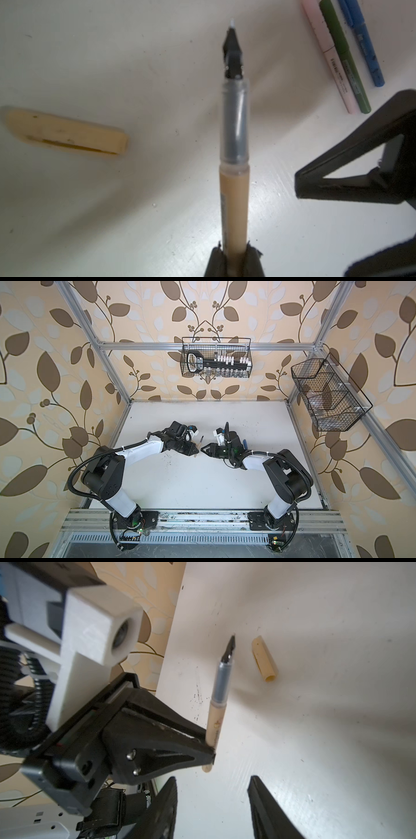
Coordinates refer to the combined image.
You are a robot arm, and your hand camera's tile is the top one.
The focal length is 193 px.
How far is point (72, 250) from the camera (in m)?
0.122
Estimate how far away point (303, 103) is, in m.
0.208
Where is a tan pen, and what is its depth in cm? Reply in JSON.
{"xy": [234, 204], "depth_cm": 7.2}
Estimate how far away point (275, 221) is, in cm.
19.1
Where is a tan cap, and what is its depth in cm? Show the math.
Position in the image: (65, 132)
Edge pixels: (59, 148), (65, 117)
Span in pixels = sqrt((65 - 59)^2 + (148 - 117)^2) = 32 px
Physical span ≈ 1.8 cm
Depth = focal length * physical span / span in pixels = 193 * 1.8 / 32 = 10.9 cm
